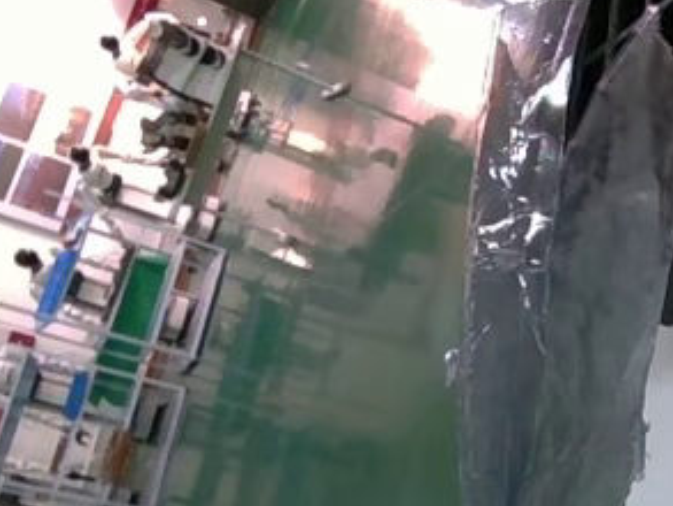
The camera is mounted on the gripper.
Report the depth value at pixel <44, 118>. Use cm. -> 767.0 cm
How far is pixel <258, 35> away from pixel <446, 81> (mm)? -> 4894 mm
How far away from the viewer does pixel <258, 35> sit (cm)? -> 853.5 cm
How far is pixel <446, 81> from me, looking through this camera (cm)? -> 395.3 cm
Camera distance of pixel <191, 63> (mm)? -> 4680 mm
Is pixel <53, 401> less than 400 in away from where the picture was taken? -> yes
